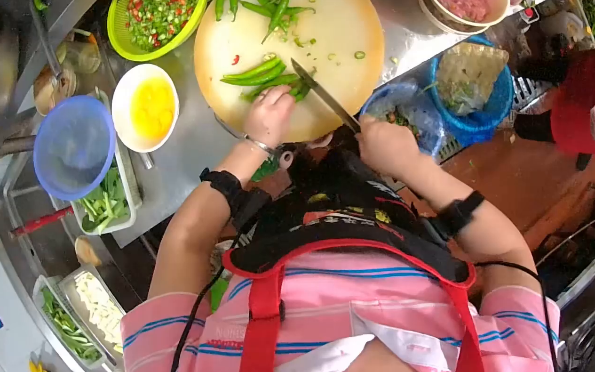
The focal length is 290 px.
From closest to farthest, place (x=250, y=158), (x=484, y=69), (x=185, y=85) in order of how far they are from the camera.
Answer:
(x=250, y=158), (x=185, y=85), (x=484, y=69)

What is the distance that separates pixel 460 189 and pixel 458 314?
0.662ft

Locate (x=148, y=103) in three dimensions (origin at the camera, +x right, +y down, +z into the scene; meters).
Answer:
(-0.311, -0.162, 0.522)

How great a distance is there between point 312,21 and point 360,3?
3.90 inches

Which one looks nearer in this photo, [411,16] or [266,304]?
[266,304]

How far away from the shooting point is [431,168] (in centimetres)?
36.2

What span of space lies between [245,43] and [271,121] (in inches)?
7.06

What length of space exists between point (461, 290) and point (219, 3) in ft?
1.938

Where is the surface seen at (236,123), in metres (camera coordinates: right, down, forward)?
(-0.114, -0.115, 0.523)

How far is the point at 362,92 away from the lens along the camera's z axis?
49.1cm

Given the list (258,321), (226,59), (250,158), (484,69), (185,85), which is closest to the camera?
(258,321)

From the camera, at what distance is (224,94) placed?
516mm

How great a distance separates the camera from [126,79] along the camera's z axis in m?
0.496

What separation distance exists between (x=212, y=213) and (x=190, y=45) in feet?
1.213

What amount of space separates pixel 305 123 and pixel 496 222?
0.363 m

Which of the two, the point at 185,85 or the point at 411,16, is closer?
the point at 411,16

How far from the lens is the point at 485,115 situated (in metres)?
0.925

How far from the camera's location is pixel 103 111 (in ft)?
1.581

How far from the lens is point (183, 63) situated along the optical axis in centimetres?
54.1

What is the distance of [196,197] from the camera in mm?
391

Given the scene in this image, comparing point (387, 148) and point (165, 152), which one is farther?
point (165, 152)

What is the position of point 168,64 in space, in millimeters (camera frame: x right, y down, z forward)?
(-285, -254, 541)

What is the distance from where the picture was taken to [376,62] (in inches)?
18.71
